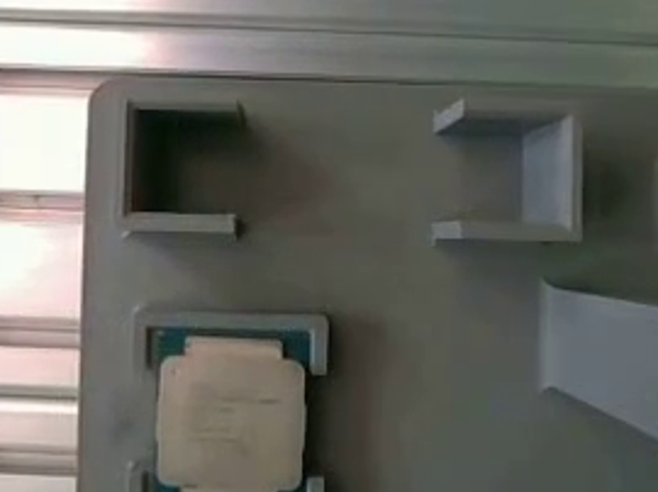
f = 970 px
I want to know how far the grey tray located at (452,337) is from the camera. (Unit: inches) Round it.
Roughly 12 in
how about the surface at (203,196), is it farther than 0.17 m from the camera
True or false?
True
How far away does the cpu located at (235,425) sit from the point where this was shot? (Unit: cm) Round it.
Roughly 28 cm
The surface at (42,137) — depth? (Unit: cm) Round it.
Roughly 30 cm
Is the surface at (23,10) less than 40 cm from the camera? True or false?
True
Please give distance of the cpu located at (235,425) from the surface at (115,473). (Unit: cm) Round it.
Roughly 4 cm
